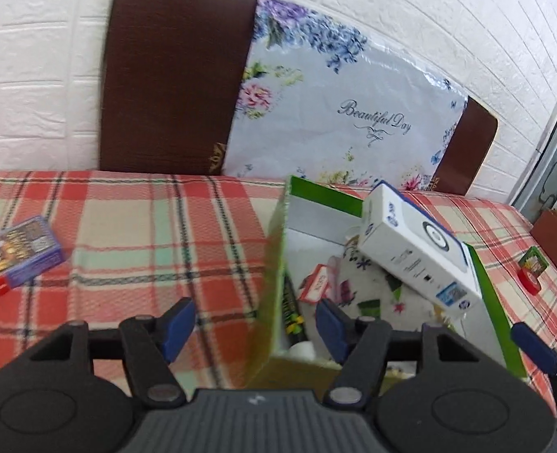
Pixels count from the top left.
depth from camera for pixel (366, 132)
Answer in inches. 18.9 in
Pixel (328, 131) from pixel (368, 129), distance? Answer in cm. 7.9 cm
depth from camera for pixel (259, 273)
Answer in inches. 11.8 in
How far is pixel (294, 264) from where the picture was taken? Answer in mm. 325 mm
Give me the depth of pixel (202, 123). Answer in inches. 14.5 in
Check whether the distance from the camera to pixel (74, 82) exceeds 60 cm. No
